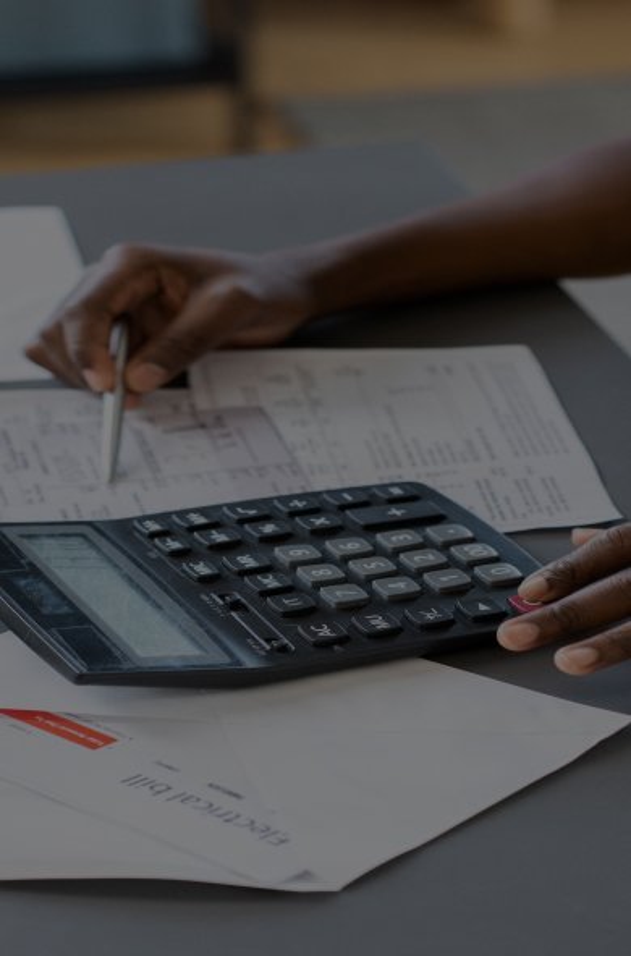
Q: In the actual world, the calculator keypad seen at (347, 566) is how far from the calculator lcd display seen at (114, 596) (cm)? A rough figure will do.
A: 9
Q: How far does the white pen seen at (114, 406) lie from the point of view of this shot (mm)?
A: 1179
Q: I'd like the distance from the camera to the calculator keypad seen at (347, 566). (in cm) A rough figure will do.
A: 102
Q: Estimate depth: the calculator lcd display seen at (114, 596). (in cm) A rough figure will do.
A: 100
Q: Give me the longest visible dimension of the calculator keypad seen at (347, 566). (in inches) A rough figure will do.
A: 6
